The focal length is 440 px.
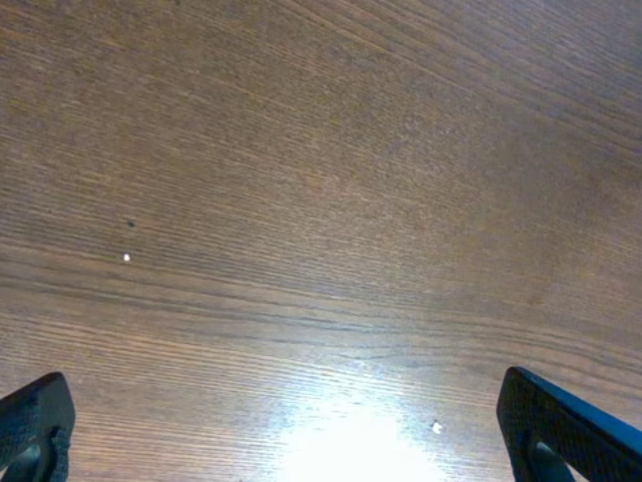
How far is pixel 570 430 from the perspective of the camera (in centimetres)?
7.6

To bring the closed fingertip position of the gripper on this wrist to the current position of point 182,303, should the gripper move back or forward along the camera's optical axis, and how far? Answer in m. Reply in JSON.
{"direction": "forward", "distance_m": 0.124}

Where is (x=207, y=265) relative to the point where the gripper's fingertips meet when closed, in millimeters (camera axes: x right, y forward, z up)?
(-50, 126, 21)

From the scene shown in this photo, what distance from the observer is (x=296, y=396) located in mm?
250

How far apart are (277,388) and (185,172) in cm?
13.0

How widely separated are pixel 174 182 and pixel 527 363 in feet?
0.869

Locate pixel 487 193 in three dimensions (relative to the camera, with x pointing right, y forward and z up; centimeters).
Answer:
(10.3, 27.9, 3.0)

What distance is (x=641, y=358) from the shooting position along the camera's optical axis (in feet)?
1.164

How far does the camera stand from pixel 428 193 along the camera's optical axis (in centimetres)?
26.3

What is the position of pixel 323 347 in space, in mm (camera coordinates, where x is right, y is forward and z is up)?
(1, 252, -61)

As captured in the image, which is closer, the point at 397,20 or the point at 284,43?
the point at 284,43

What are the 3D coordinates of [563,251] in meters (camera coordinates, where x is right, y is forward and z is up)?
(0.166, 0.309, -0.007)

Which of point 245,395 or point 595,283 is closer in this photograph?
point 245,395

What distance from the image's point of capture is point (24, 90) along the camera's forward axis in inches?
7.10

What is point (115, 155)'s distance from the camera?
0.198m

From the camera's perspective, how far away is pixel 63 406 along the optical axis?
8.8 centimetres

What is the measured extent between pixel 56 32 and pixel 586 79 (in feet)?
1.019

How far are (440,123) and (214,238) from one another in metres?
0.147

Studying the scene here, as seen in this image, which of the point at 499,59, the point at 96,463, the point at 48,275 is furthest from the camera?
the point at 499,59

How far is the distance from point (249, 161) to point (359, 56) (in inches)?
3.25

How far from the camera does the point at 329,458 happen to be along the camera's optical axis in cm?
26.5

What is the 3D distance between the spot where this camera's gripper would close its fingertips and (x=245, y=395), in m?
0.157

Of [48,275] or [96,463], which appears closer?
[48,275]

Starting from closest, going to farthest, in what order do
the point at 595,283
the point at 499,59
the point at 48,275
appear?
the point at 48,275, the point at 499,59, the point at 595,283

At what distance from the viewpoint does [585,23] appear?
0.288m

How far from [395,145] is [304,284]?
94 millimetres

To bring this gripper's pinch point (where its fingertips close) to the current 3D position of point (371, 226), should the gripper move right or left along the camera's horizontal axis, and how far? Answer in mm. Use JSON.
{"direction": "right", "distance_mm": 36}
